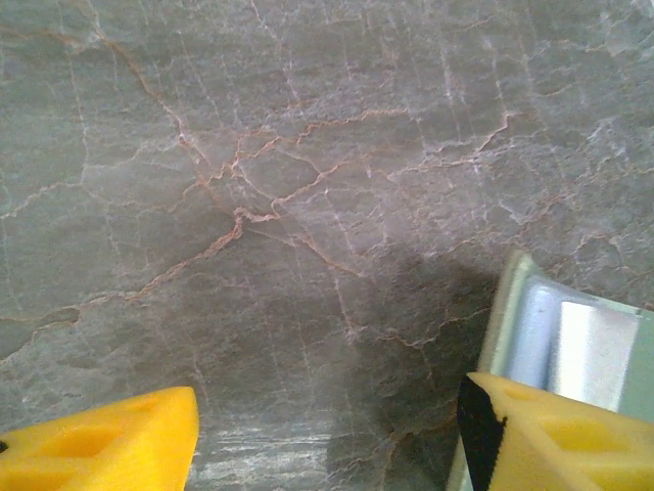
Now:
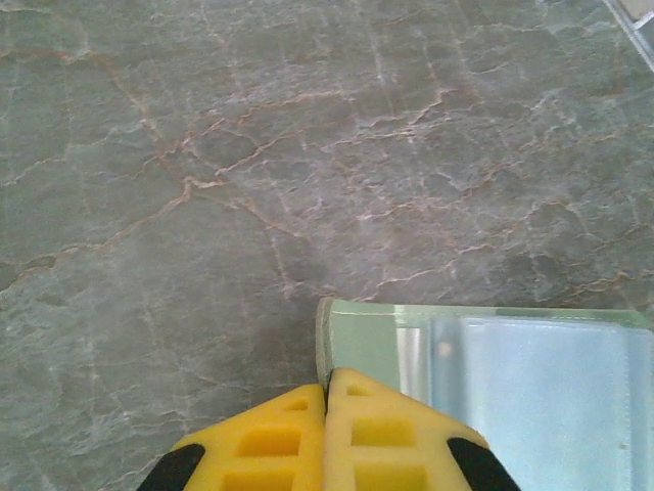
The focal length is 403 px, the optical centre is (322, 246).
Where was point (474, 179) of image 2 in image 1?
[533, 212]
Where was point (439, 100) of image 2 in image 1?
[505, 125]
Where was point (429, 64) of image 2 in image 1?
[497, 83]
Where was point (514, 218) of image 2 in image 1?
[565, 252]
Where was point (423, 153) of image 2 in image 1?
[487, 184]
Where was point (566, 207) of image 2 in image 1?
[609, 240]
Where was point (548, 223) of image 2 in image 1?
[593, 257]
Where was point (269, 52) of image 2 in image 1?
[330, 56]
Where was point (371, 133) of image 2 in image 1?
[438, 160]
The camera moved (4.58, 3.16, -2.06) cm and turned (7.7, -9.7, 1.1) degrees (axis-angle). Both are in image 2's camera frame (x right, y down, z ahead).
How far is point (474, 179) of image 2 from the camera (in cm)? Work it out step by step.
Match in image 1: (533, 212)
Lens distortion: small
With the camera's turn undone = (533, 212) rotated by (-7.7, 9.7, -1.1) degrees = (628, 260)
Parallax in x = 628 - 474 = 154 px
Pixels from centre = 628 - 322 = 306 px
Depth = (focal length * move right - pixels from centre * move ahead) / parallax = (403 * 4.58 - 306 * (-2.06)) / 154 = (1845.74 - (-630.36)) / 154 = 2476.1 / 154 = 16.1 cm
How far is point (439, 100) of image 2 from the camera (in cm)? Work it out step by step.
Match in image 1: (505, 125)
Lens distortion: small
With the camera's turn undone = (505, 125) rotated by (-7.7, 9.7, -1.1) degrees = (585, 169)
Parallax in x = 585 - 439 = 146 px
Pixels from centre = 585 - 322 = 263 px
Depth = (focal length * move right - pixels from centre * move ahead) / parallax = (403 * 4.58 - 263 * (-2.06)) / 146 = (1845.74 - (-541.78)) / 146 = 2387.52 / 146 = 16.4 cm
